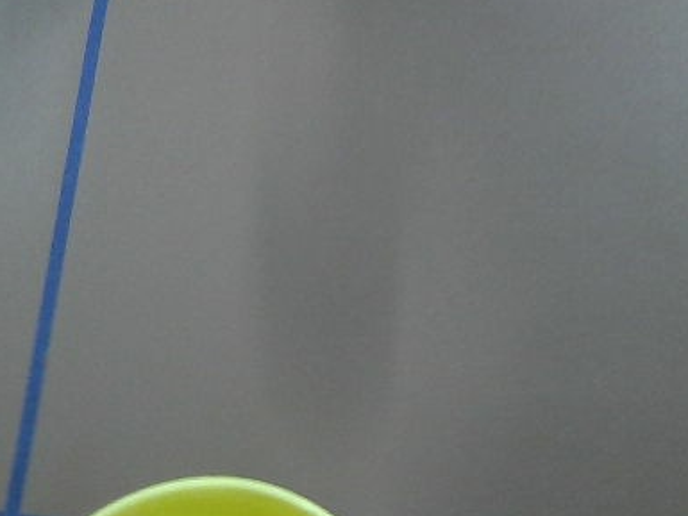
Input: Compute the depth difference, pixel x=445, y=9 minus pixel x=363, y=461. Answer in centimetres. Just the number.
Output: 5.8
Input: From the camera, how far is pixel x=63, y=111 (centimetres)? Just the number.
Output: 48.6
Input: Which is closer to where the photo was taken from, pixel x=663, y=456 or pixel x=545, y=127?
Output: pixel x=663, y=456
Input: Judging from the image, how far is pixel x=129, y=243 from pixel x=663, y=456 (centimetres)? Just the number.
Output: 28.5
